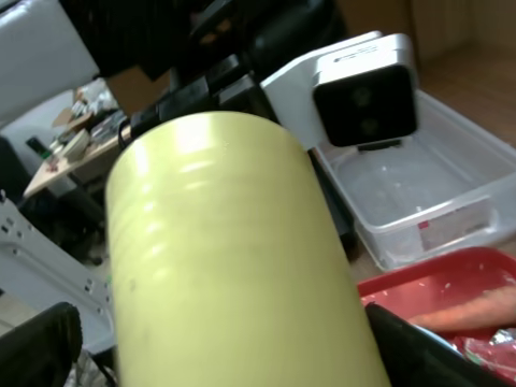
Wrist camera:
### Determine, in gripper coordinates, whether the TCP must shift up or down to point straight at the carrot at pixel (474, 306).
In the gripper frame, the vertical direction toward the carrot at pixel (474, 306) is down.

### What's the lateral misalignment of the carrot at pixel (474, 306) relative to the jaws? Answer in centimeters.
The horizontal offset in the image from the tool tip to the carrot at pixel (474, 306) is 26.8 centimeters to the right.

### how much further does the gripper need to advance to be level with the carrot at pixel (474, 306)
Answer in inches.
The approach depth from the fingertips to the carrot at pixel (474, 306) is about 8.3 inches.

